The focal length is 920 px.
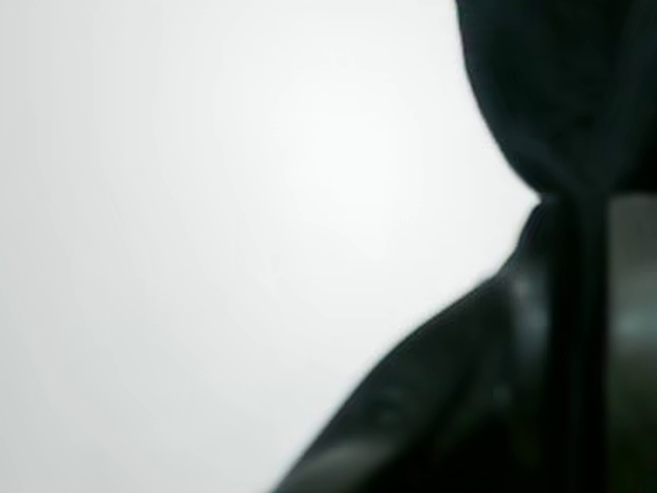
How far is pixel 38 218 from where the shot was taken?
0.866ft

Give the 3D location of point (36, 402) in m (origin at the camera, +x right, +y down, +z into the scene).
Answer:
(-0.063, 0.037, 0.238)

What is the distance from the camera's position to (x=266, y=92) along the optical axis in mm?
264

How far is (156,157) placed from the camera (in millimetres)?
263

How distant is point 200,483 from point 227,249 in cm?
5.8

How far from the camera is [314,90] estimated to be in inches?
10.23

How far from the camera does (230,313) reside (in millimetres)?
234

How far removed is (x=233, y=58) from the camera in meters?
0.27

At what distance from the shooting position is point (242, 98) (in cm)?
26.5

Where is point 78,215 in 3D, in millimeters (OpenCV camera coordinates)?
(-58, -6, 261)

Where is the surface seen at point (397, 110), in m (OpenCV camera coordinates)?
(0.019, -0.035, 0.250)

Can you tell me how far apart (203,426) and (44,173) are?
0.284 ft

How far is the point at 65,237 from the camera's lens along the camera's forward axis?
0.849 ft

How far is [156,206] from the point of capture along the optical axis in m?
0.26
